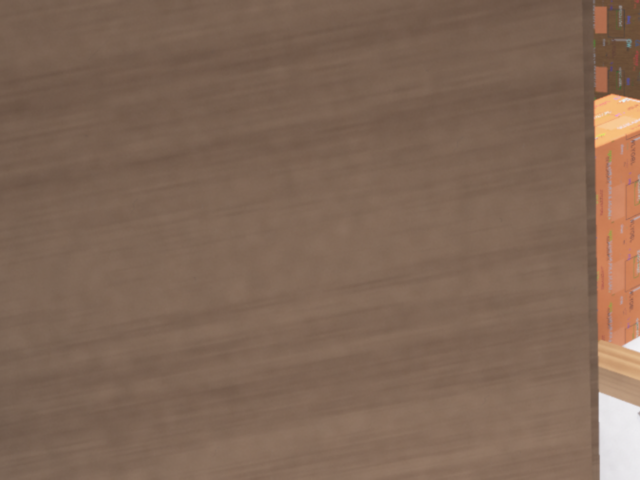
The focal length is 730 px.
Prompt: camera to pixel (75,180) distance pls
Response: 10.3 in

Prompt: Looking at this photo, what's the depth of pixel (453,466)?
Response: 13.1 in

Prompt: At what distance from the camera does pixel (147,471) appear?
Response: 12.8 in

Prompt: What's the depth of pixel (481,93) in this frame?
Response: 10.0 in

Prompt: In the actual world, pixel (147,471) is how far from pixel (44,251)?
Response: 4.5 in

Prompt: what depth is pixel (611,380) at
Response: 18.5 in

